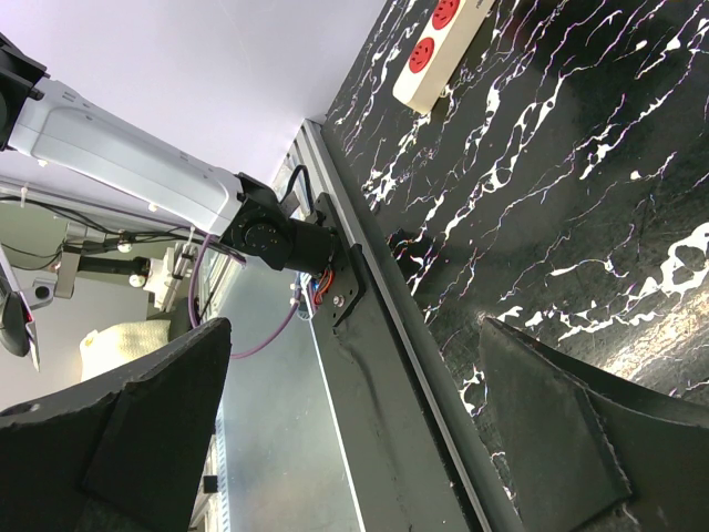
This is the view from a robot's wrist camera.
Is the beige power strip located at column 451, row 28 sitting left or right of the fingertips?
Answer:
right
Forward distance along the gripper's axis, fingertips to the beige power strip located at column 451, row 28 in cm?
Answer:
36.2 centimeters
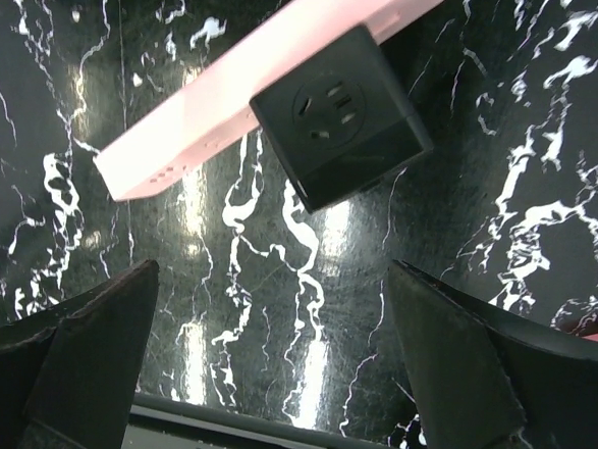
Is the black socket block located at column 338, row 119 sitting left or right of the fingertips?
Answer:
right
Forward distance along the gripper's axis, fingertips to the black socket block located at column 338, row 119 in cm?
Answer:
5.5 centimeters
